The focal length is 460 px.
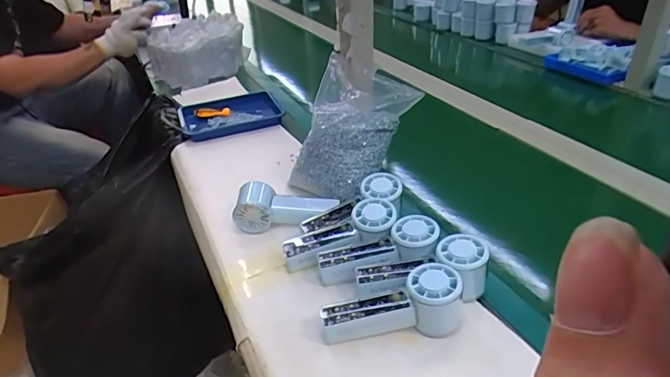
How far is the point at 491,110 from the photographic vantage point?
1000mm

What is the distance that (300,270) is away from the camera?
594mm

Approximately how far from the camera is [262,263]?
608mm

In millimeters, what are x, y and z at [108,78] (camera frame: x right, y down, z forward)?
(-719, -348, 1465)

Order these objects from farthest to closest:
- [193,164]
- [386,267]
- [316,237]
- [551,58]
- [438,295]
[551,58], [193,164], [316,237], [386,267], [438,295]

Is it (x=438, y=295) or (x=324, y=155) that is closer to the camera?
(x=438, y=295)

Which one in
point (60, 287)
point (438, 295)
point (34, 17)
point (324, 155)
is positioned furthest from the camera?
point (34, 17)

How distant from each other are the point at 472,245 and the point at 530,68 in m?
0.856

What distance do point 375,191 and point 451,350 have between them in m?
0.221

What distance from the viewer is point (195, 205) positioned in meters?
0.734

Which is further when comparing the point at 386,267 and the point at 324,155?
the point at 324,155

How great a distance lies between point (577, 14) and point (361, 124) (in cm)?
83.6

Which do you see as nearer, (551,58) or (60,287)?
(60,287)

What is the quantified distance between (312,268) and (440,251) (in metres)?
0.167

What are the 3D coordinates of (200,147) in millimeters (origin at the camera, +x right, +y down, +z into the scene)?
(-257, -78, 885)

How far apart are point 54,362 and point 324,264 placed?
84.6 centimetres

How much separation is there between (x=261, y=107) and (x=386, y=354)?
25.74 inches

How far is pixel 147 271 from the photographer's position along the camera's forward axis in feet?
3.251

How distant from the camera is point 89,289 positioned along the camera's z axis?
100.8 centimetres

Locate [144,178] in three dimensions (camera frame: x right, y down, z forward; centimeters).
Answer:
(-38.8, -2.1, 93.9)

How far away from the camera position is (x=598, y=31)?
1.146 m

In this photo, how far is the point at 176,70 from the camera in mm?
1121

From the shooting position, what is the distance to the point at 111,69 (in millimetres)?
1474
